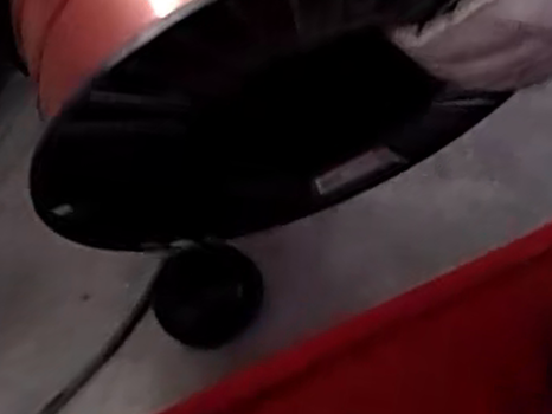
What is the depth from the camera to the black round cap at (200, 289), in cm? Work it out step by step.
Edge pixels: (150, 296), (264, 296)
Physical size across the view ≈ 7.4 cm
Size in the image = 264 - 150 = 114 px
Focal length ≈ 920 px
Distance = focal length · physical size / size in the image = 920 · 7.4 / 114 = 59.7 cm
